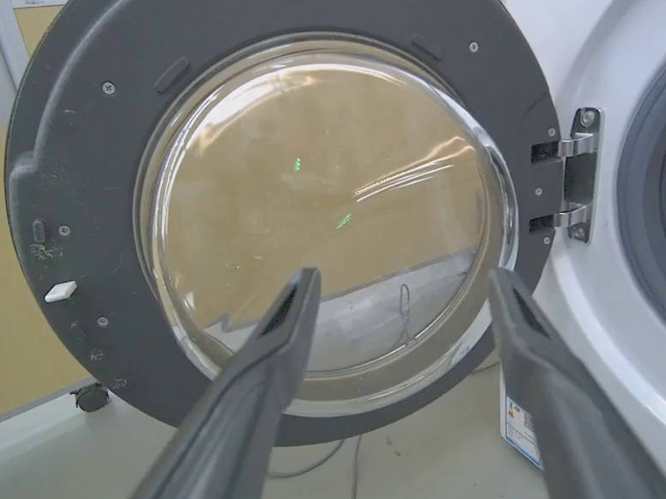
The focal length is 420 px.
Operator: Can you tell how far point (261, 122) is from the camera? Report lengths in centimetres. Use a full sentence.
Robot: Point (261, 122) lies at roughly 31.6 centimetres from the camera.
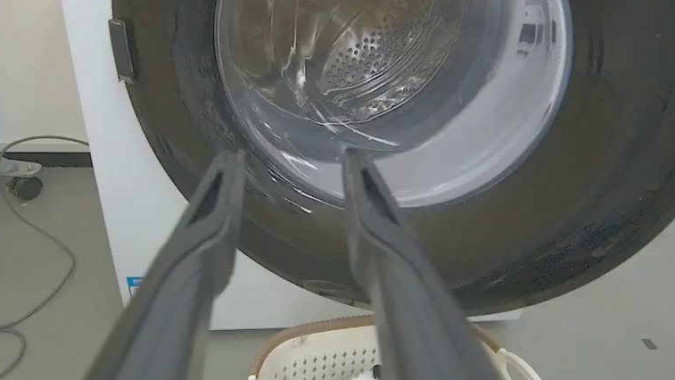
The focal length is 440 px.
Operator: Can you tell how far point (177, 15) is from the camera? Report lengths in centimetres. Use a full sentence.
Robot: Point (177, 15) lies at roughly 39.3 centimetres from the camera.
